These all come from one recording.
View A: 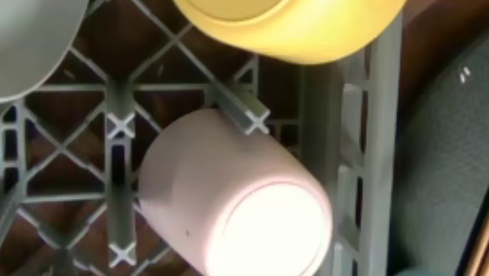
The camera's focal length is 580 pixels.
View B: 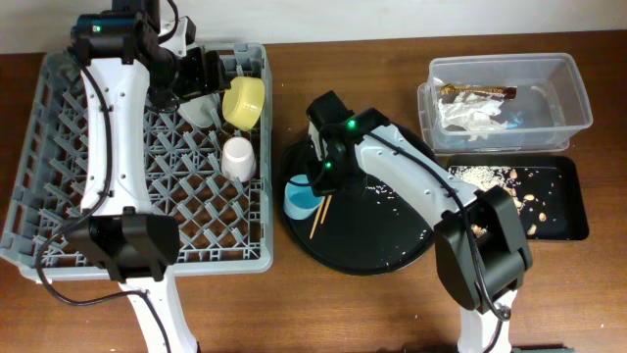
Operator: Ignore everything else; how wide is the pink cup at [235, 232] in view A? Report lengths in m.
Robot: 0.061 m
